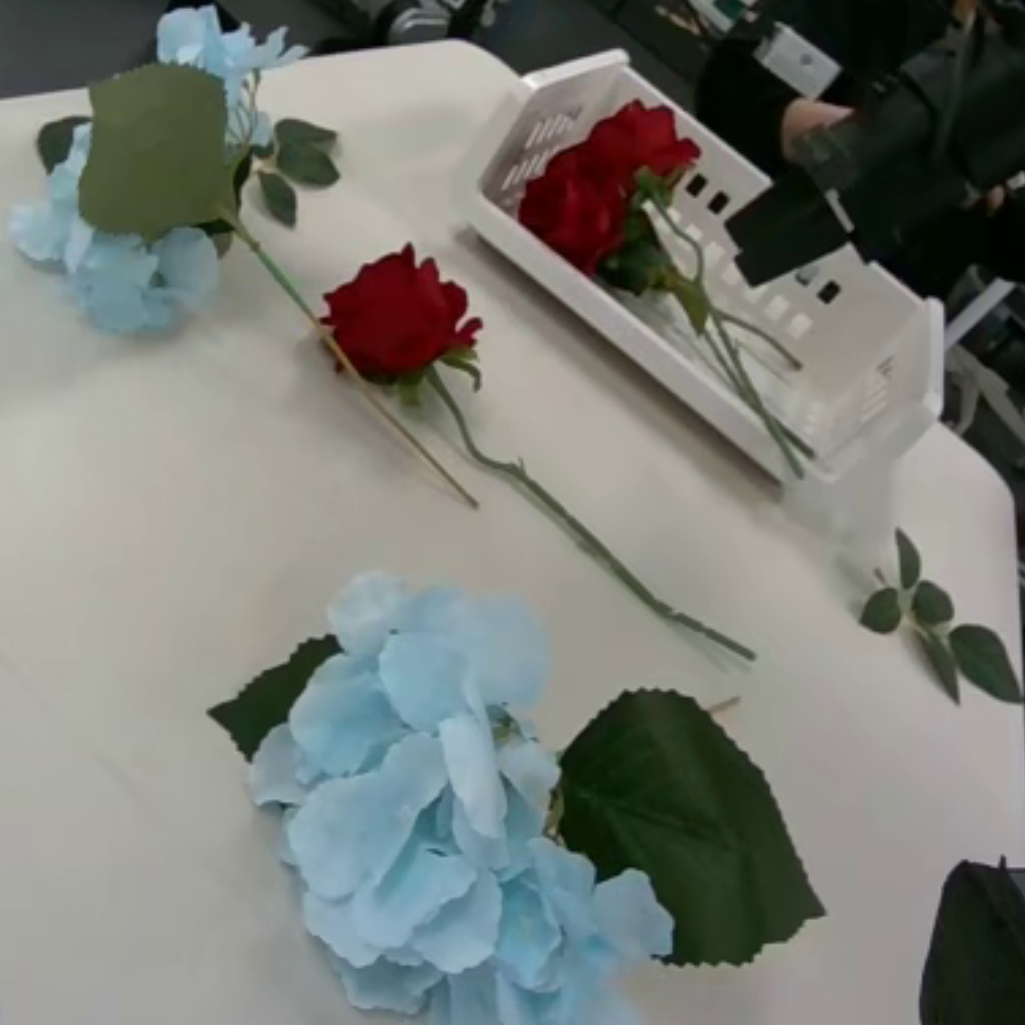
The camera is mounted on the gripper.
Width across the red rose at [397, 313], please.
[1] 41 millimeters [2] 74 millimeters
2
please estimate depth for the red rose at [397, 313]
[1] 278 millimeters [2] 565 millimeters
2
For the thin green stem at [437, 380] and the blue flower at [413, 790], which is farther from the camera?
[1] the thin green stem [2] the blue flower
1
